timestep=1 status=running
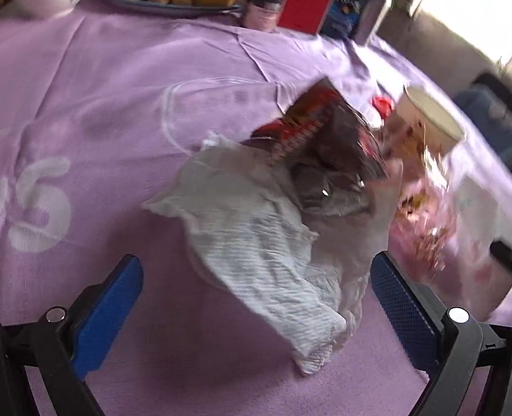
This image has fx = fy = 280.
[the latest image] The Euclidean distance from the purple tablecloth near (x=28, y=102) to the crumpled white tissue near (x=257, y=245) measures 23.5cm.
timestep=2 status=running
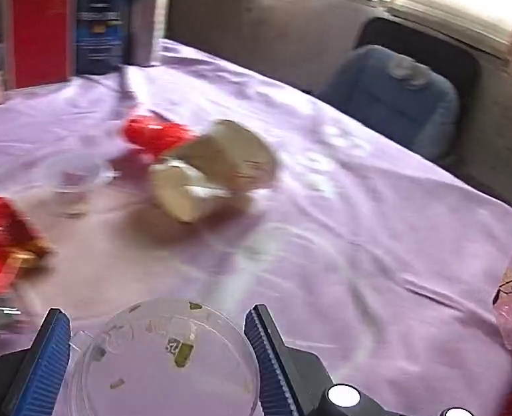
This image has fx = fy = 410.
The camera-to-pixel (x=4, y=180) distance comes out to 29.3cm.
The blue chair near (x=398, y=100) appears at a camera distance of 110.6cm.
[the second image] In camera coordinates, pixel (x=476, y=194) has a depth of 44.5cm.
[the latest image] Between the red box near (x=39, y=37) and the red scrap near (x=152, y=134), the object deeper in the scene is the red box.
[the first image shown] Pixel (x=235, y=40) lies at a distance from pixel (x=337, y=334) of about 37.8cm.
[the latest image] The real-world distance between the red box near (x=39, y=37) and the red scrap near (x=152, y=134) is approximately 28.8cm.
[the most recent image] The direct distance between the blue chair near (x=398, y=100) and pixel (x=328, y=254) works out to 93.3cm.
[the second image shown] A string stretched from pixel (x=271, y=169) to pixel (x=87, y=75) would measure 40.6cm.
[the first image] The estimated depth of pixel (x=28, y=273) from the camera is 11.4cm.
